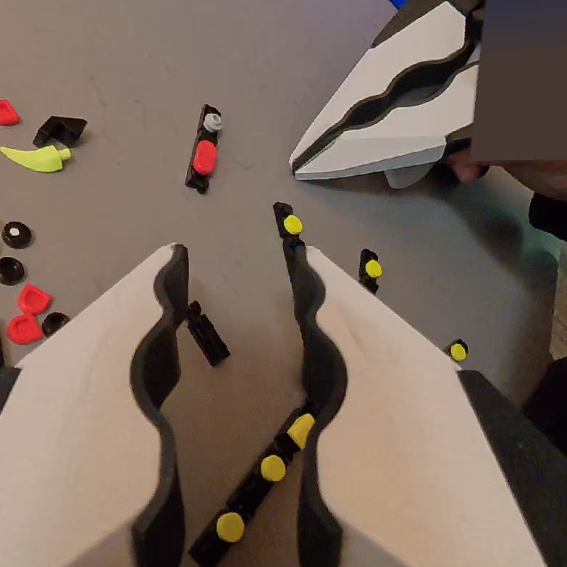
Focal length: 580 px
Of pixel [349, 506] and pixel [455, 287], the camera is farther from pixel [455, 287].
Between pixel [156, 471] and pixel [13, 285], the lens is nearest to pixel [156, 471].
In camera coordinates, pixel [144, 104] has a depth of 22.9 cm.
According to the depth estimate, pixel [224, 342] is 19.1 cm from the camera.
